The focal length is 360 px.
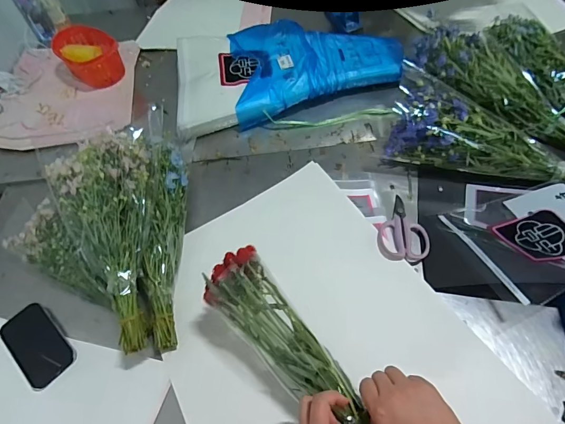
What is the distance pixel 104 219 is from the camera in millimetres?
624

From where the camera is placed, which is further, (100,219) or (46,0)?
(46,0)

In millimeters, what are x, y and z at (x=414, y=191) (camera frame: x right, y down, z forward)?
(284, -45, 766)

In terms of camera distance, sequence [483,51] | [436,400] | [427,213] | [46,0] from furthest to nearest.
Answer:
[46,0], [483,51], [427,213], [436,400]

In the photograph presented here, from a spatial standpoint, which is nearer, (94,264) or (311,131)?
(94,264)

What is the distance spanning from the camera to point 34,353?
60.7 cm

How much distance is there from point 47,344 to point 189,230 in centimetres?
31.0

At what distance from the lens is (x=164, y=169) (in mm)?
756

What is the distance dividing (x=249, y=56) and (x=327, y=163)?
0.376m

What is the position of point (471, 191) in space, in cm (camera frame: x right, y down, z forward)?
(39.9, -4.3, 75.2)

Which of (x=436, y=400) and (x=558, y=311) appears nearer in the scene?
(x=436, y=400)

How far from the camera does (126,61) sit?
107.6cm

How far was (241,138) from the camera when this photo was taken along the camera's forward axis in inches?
35.58

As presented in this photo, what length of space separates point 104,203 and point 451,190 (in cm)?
69.0

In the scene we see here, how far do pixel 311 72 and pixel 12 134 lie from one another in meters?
0.806

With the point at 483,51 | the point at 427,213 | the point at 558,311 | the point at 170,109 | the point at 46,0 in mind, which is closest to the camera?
the point at 558,311

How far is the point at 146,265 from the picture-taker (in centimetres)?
63.6

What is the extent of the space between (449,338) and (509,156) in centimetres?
38.8

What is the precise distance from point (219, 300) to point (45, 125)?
77.9 centimetres

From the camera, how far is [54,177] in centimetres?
67.1

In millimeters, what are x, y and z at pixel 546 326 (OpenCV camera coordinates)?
(433, 188, 586)

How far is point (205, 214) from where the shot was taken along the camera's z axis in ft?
2.549

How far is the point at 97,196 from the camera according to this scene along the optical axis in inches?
25.23
